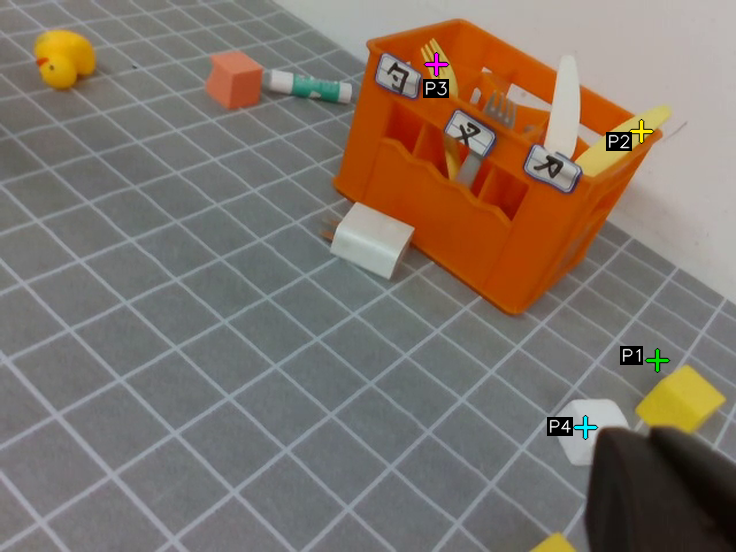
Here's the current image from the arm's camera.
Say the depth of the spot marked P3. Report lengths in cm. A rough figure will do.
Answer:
50cm
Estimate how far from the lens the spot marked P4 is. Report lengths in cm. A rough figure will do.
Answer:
47cm
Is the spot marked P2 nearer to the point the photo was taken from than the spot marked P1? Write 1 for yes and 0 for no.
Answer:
1
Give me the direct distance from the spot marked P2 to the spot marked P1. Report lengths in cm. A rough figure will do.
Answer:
21cm
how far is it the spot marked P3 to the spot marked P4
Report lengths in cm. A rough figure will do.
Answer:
27cm
